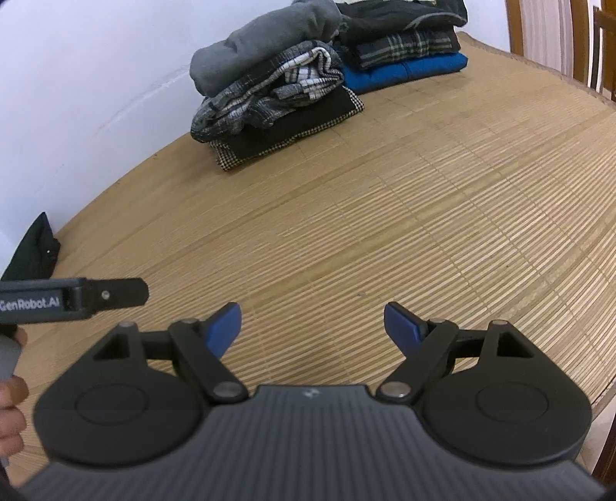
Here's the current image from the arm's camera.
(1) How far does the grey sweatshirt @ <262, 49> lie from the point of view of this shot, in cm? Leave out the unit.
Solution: 32.1
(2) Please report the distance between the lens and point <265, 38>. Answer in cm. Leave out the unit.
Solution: 31.4
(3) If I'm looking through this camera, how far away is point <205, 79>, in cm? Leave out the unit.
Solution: 33.8
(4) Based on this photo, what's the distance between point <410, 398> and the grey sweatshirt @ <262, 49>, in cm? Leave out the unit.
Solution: 43.2
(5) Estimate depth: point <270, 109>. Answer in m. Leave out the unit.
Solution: 0.376
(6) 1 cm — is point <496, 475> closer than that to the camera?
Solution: no
